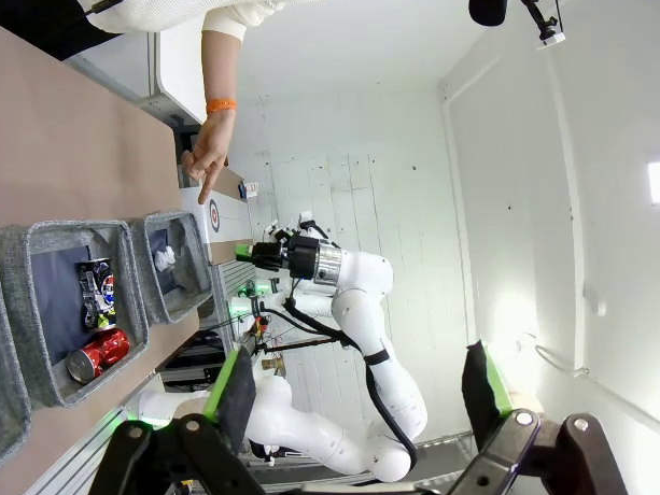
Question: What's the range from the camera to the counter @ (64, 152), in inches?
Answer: It's roughly 20.5in from the lens.

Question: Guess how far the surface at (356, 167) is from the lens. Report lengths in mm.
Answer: The depth is 3506mm.

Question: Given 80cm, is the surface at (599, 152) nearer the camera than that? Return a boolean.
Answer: False

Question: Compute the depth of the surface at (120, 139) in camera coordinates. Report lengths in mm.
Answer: 726mm.

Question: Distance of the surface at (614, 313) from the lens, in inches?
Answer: It's 63.4in away.

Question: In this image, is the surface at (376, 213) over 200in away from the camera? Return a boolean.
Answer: False

